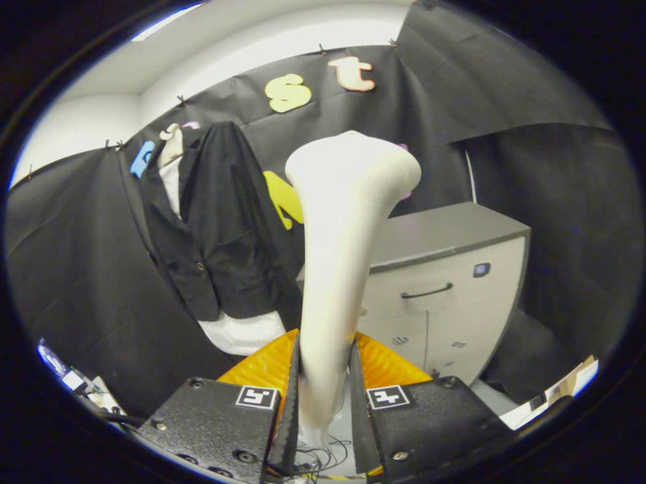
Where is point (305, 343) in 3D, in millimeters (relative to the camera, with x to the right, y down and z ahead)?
(-10, 65, 109)

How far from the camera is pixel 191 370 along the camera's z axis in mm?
747

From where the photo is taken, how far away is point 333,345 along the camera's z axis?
0.10 meters

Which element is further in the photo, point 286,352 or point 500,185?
point 500,185

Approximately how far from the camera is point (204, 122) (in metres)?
0.63

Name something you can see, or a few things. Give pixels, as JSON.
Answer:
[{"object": "cabinet", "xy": [449, 269]}, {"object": "steamer", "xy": [342, 242]}]

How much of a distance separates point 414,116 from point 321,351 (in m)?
0.79

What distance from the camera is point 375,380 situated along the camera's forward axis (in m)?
0.08

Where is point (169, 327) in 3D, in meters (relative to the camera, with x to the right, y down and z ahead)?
(-0.728, 0.456, 0.751)

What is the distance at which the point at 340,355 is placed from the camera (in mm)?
104

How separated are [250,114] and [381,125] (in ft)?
1.51

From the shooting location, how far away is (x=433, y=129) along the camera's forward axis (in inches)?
22.07

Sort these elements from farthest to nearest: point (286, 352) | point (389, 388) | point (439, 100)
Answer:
point (439, 100) → point (286, 352) → point (389, 388)

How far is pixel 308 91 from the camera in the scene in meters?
0.57

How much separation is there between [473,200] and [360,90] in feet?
1.96

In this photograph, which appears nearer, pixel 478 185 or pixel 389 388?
pixel 389 388

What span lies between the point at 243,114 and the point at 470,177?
33.73 inches

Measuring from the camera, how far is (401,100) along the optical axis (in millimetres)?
544
